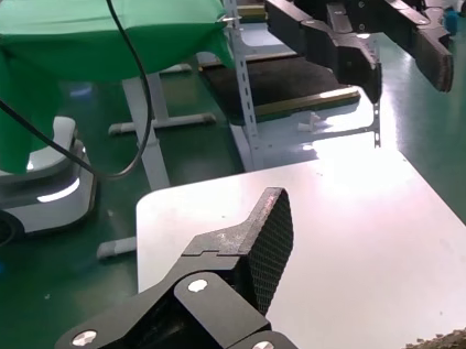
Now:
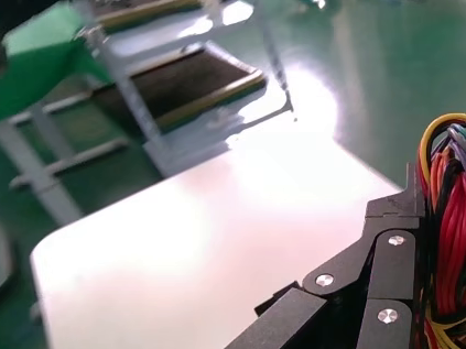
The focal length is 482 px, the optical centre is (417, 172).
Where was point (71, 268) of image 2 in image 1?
[164, 226]
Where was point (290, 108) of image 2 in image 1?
[374, 130]
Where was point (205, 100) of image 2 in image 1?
[301, 101]
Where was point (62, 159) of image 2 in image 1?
[157, 118]
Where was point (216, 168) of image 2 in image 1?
[306, 173]
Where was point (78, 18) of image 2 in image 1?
[221, 4]
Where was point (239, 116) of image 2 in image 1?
[327, 124]
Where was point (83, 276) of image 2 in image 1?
[175, 237]
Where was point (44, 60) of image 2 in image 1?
[185, 35]
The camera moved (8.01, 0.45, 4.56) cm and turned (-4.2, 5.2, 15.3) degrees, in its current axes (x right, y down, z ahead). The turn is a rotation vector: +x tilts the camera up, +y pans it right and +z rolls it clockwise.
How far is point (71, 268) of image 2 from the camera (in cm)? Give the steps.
Same point in image 1: (164, 226)
Lens distortion: too large to triangulate
Depth: about 81.4 cm
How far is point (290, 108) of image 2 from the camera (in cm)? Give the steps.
Same point in image 1: (374, 130)
Lens distortion: small
With the camera's turn undone = (374, 130) rotated by (4.2, -5.2, -15.3) degrees = (315, 113)
Parallax in x = 315 - 290 = 25 px
Pixels from centre = 315 - 417 = -102 px
Depth = (focal length * move right - pixels from centre * move ahead) / parallax = (482 * 8.01 - (-102) * 4.56) / 25 = (3860.82 - (-465.12)) / 25 = 4325.94 / 25 = 173.0 cm
